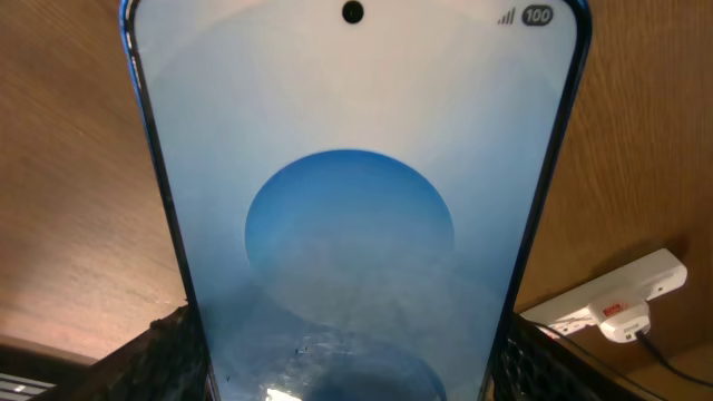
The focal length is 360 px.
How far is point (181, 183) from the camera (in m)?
0.069
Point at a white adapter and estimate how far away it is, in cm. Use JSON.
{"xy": [605, 302], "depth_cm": 38.2}
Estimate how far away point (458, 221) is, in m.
0.072
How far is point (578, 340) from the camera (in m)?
0.520
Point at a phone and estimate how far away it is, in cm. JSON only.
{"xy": [354, 120], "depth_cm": 6.3}
